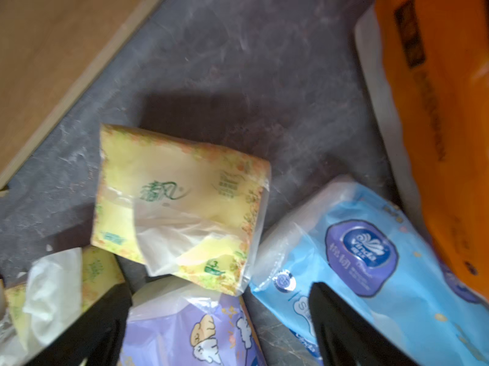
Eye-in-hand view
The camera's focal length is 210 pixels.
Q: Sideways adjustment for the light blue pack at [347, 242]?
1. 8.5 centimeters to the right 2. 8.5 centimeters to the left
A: 1
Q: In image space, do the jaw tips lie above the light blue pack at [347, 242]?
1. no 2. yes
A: 1
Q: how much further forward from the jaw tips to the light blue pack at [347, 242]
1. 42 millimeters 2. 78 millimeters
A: 1
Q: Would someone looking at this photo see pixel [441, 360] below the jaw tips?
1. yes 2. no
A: 1
